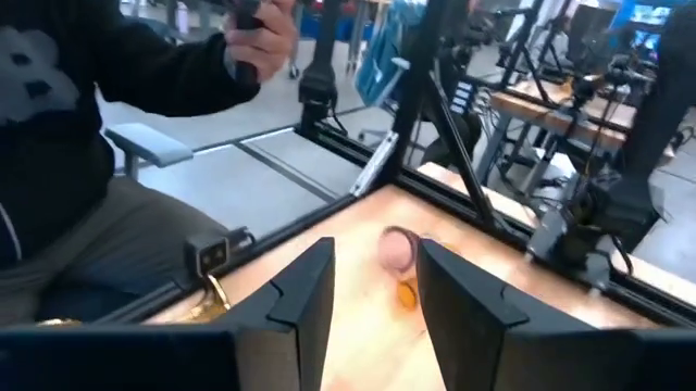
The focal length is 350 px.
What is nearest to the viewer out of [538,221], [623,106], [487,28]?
[538,221]

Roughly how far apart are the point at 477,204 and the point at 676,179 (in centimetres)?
429.4

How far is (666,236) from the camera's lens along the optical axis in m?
2.525

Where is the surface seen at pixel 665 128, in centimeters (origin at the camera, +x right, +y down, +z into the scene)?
(42.8, -8.7, 46.9)

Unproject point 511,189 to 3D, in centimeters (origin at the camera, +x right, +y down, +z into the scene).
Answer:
(118.6, -2.6, 251.7)

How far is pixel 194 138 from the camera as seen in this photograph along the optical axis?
2.499 m

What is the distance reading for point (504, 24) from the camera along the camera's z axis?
168.5 centimetres

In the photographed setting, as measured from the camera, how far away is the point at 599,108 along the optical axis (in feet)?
5.647

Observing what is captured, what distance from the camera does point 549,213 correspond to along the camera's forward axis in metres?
0.704

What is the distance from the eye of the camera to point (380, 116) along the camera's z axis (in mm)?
3609

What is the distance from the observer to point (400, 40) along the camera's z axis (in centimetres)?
216.0

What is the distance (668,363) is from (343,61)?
16.664 ft

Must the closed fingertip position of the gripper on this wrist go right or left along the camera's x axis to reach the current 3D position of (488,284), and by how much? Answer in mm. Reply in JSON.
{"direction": "right", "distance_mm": 20}

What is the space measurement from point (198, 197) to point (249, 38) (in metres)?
1.733

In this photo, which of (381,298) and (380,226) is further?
(380,226)

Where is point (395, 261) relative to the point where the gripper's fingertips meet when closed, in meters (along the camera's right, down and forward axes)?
(0.061, 0.080, 0.402)

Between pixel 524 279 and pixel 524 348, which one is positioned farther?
pixel 524 279

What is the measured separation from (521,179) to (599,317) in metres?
2.575

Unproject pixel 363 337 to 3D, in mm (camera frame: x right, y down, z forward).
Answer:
(21, 169, 413)

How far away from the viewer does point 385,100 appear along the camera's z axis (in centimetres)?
236.2

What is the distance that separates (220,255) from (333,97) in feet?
1.701

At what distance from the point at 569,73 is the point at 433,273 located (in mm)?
2869

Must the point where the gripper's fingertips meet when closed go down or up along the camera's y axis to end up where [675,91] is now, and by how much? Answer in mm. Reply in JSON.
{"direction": "up", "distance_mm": 149}

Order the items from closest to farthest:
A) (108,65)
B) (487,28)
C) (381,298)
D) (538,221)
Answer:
(381,298) → (108,65) → (538,221) → (487,28)

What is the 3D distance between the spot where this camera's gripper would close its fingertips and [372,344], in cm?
33.6

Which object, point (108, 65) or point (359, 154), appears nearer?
point (108, 65)

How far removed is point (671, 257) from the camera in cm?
227.8
